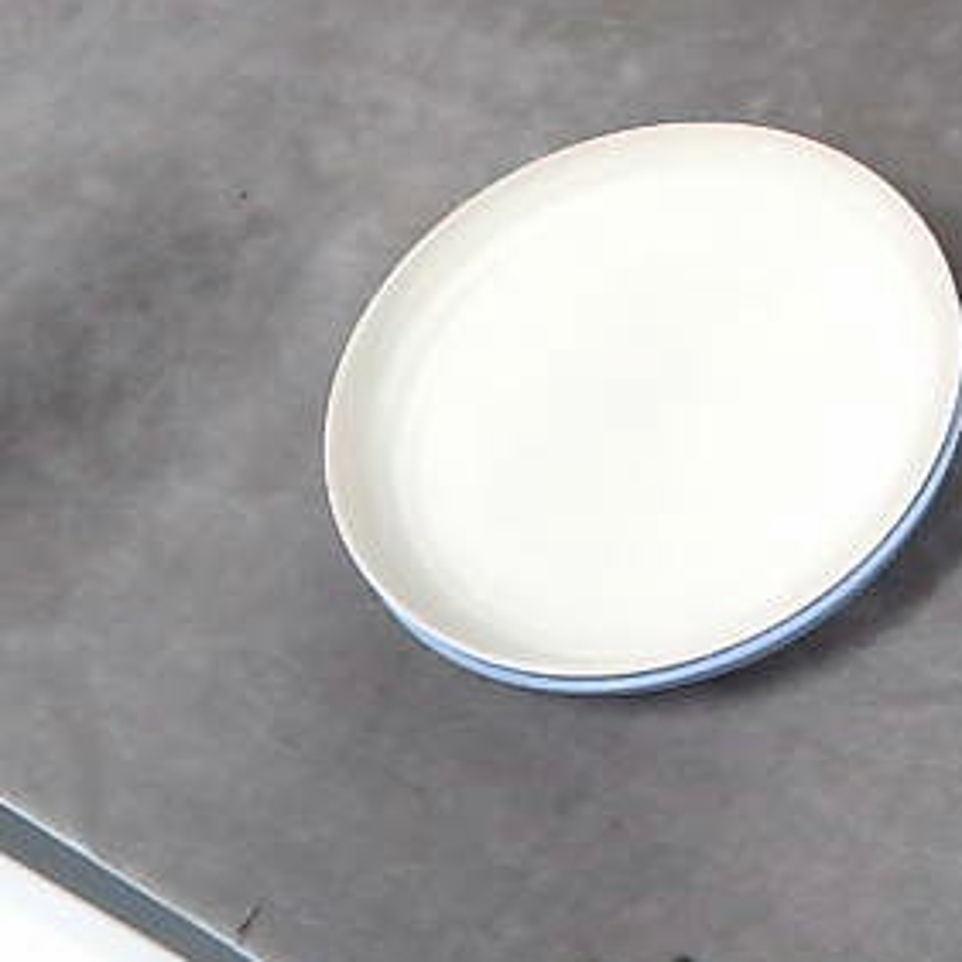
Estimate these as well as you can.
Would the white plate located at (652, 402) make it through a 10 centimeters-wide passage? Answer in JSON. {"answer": false}
